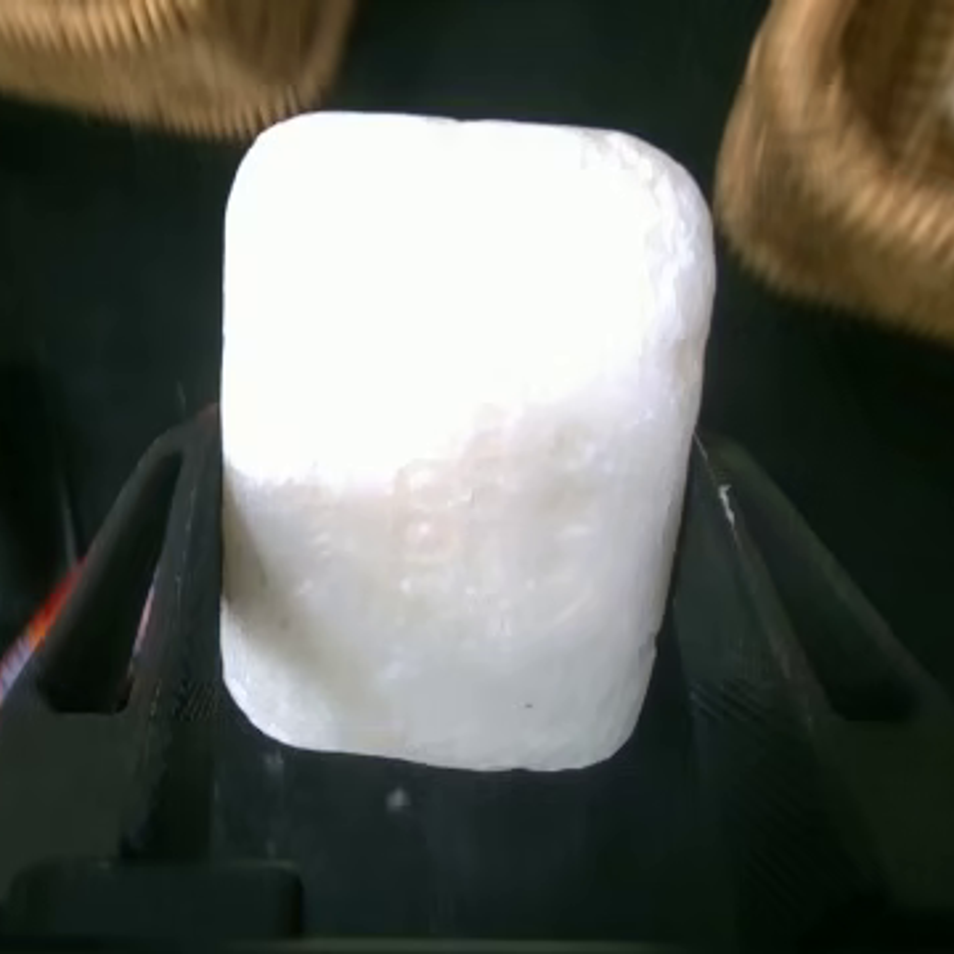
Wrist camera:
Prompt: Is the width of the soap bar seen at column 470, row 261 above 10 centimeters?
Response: no

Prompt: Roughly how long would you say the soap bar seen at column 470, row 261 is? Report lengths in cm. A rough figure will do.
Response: 9 centimeters

